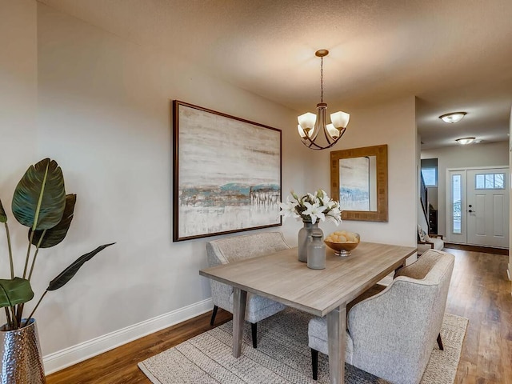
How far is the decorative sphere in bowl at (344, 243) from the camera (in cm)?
233.8
